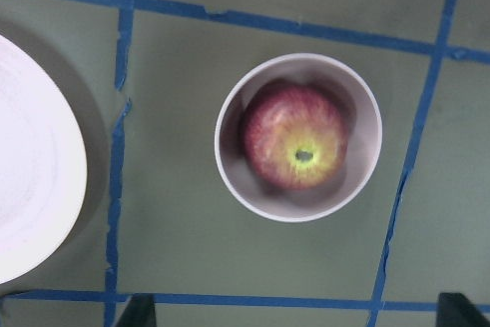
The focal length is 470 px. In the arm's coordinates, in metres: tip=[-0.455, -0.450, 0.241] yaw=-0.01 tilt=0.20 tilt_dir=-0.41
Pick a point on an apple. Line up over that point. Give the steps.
Apple: pixel (293, 131)
Spot straight below the gripper: (235, 181)
Error right in the image ≈ 0.038 m
Error up in the image ≈ 0.036 m
Image right, in the arm's axes = (cos(yaw), sin(yaw)) = (cos(-0.01), sin(-0.01)) = (1.000, -0.010)
Image up, in the arm's axes = (-sin(yaw), cos(yaw)) = (0.010, 1.000)
Move = error right × image right + error up × image up = 0.038 × (1.000, -0.010) + 0.036 × (0.010, 1.000) = (0.038, 0.036) m
Goal = tip + move = (-0.455, -0.450) + (0.038, 0.036) = (-0.417, -0.414) m
Length of the move = √(0.038² + 0.036²) = 0.052 m
Already lined up (within 0.02 m)? 0.052 ≥ 0.02, so no
